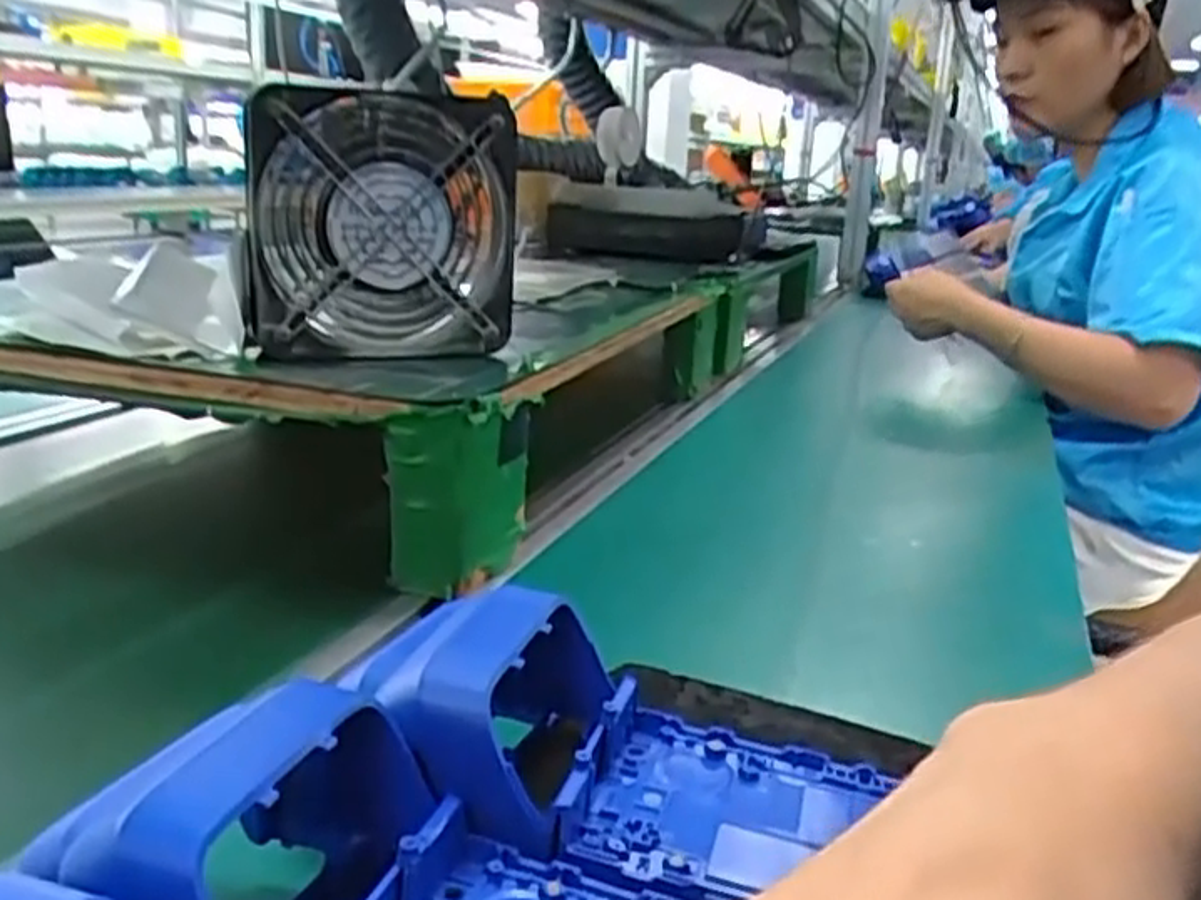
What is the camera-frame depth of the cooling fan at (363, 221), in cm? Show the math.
Edges: (375, 88), (375, 358)
Real span across the line of sight ≈ 15.7 cm
Apparent span = 358 - 88 = 270 px
Focal length ≈ 1050 px
Distance = focal length · real span / apparent span = 1050 · 15.7 / 270 = 61.1 cm
